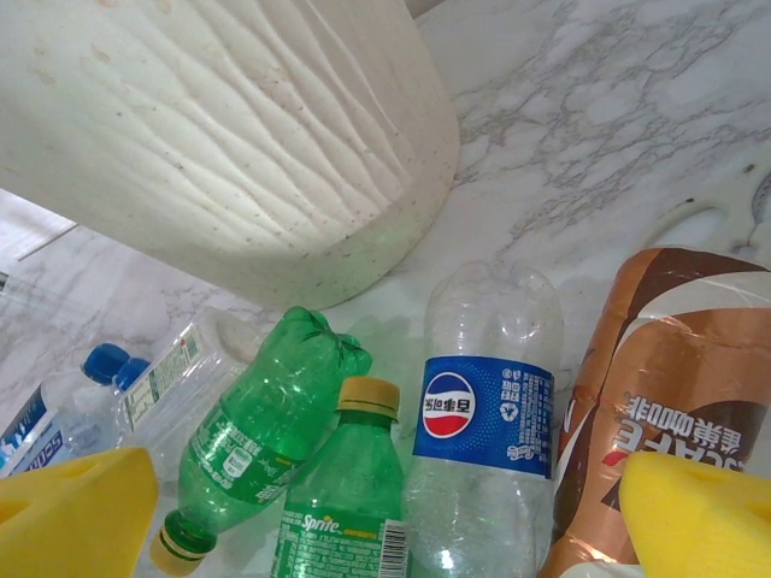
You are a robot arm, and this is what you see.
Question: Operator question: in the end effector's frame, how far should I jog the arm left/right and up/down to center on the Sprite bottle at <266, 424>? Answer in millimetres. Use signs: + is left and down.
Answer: 62, 90

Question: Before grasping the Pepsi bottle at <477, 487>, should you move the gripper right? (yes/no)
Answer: Yes.

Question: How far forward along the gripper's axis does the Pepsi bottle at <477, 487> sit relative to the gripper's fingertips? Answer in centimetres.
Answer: 5.9

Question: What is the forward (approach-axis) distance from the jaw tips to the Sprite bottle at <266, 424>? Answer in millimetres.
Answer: 122

